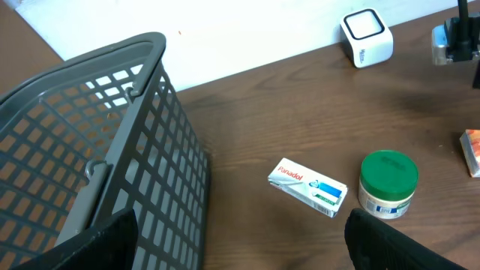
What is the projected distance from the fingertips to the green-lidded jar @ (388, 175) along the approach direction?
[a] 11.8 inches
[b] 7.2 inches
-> [b] 7.2 inches
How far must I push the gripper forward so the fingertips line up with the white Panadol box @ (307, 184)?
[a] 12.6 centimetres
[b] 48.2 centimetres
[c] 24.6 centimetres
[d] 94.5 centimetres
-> [c] 24.6 centimetres
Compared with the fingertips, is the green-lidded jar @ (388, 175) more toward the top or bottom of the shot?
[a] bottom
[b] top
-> [b] top
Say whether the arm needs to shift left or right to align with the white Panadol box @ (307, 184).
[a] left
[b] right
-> [b] right
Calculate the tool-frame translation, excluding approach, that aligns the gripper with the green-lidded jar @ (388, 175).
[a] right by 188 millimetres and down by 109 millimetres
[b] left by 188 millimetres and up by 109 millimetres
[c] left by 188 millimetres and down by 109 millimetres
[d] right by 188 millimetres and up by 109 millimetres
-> [a] right by 188 millimetres and down by 109 millimetres
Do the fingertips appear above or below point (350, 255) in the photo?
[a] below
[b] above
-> [b] above
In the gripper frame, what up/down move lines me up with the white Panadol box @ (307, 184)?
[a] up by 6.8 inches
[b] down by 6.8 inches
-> [b] down by 6.8 inches
